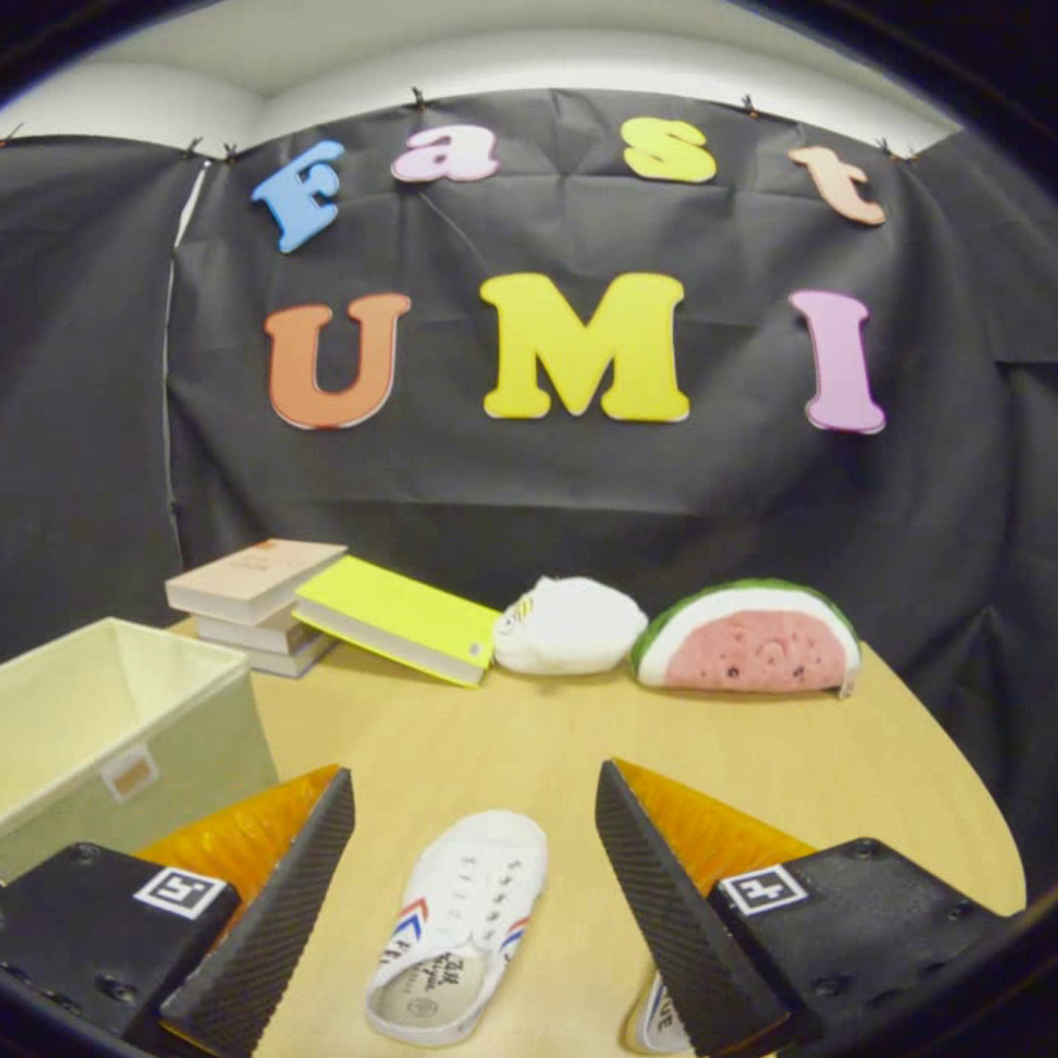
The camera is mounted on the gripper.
Input: Pick the nearer of the open beige storage box and the white pouch.
Output: the open beige storage box
Input: I'm trying to figure out if the watermelon-slice plush or the wooden table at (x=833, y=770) is closer to the camera. Which?
Output: the wooden table
Input: How far is the yellow book from me, looking through this camera (centimetres)?
Output: roughly 62.7 cm
Input: How wide does the white pouch measure (centimetres)?
Output: roughly 19.4 cm
